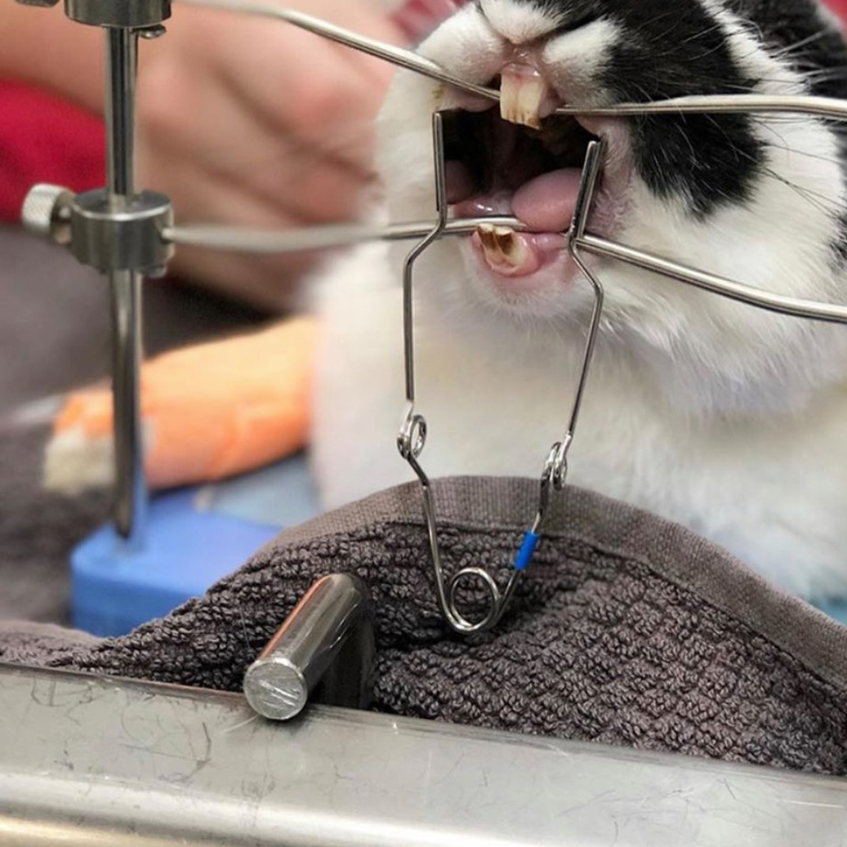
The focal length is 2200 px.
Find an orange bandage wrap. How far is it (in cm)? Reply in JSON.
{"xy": [202, 410], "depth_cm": 48.7}
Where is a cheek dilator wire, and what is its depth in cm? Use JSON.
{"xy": [420, 427], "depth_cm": 39.5}
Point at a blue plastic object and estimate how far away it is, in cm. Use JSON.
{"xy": [291, 500], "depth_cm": 47.5}
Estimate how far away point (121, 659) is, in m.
0.367
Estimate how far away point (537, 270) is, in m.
0.396
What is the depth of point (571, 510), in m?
0.387
